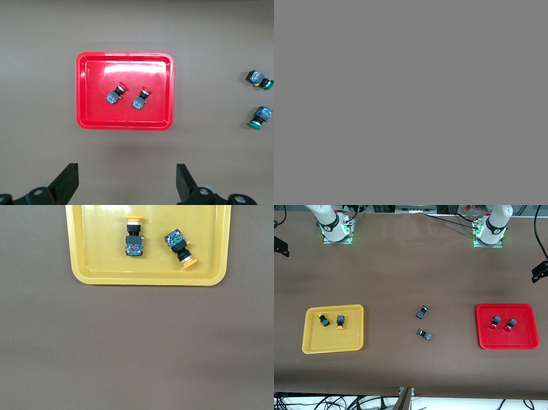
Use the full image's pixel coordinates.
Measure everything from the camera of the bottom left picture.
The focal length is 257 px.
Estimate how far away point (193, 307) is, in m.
0.603
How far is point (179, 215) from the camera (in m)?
0.543
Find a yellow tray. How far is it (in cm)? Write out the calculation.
Position in the image: (150, 277)
Edge pixels: (68, 232), (229, 232)
Apparent size = 229 - 68 = 161 px
True size ~ 33.4 cm
Depth = focal length * true size / apparent size = 257 * 33.4 / 161 = 53.3 cm
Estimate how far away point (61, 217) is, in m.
0.543
